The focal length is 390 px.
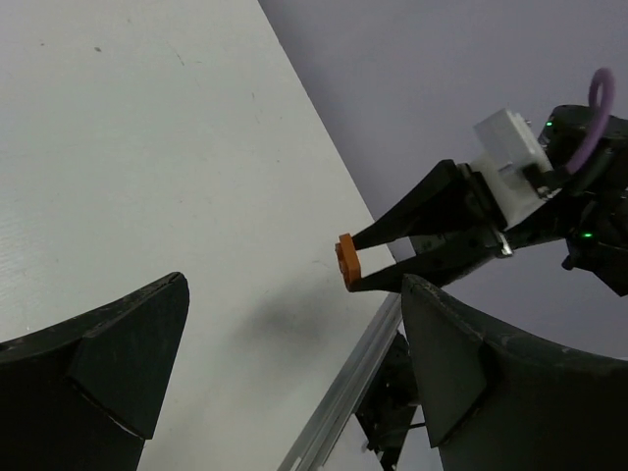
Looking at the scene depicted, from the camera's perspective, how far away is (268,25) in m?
0.705

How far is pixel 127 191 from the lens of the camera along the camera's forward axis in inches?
14.94

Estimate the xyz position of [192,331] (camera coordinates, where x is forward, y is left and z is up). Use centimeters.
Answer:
(38.4, 11.4, -9.2)

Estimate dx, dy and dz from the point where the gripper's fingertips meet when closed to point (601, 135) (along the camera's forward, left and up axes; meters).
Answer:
(0.119, -0.213, 0.089)

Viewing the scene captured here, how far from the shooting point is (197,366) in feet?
1.232

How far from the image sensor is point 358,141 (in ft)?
2.562

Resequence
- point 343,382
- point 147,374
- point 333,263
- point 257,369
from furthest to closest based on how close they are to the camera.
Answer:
point 333,263
point 343,382
point 257,369
point 147,374

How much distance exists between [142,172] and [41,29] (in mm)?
158

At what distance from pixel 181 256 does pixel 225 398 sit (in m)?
0.152

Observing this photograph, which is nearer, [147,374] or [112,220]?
[147,374]

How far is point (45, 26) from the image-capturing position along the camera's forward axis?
14.54 inches

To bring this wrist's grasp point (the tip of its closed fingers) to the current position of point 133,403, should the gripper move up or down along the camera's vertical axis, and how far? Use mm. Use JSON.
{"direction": "down", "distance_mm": 28}

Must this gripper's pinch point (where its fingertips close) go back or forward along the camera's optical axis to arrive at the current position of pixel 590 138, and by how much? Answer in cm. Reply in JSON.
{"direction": "forward", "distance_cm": 11.4}

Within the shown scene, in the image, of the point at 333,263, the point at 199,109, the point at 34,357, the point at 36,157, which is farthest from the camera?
the point at 333,263

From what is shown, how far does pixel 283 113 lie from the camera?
0.644 m

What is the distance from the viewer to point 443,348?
0.333 ft

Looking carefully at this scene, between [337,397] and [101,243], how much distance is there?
34.9cm

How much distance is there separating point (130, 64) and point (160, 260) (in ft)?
0.759

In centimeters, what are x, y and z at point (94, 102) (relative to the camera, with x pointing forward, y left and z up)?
(38.3, 21.3, 13.7)

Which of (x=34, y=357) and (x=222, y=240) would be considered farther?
(x=222, y=240)

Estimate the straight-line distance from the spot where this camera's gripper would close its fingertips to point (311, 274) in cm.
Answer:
41.3

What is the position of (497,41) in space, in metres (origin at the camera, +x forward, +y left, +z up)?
(0.614, -0.309, 0.318)

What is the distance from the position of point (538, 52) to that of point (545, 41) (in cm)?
1.6

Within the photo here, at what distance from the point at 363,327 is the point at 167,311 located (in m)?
0.524

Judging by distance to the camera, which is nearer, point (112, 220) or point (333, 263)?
point (112, 220)

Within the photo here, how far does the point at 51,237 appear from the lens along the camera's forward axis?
0.314 meters

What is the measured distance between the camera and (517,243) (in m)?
0.325
